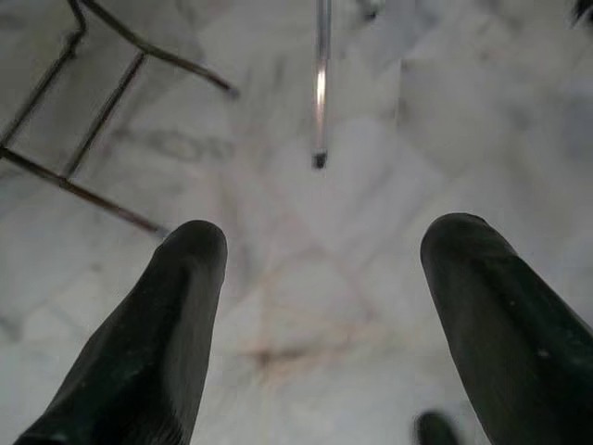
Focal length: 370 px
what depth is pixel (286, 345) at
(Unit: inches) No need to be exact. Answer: About 26 inches.
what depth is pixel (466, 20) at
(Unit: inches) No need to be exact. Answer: About 33 inches.
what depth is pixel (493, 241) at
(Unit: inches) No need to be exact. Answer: About 3 inches.
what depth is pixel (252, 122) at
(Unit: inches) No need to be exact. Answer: About 33 inches.
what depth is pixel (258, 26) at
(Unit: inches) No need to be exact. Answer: About 37 inches.
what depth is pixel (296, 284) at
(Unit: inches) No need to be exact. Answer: About 27 inches.
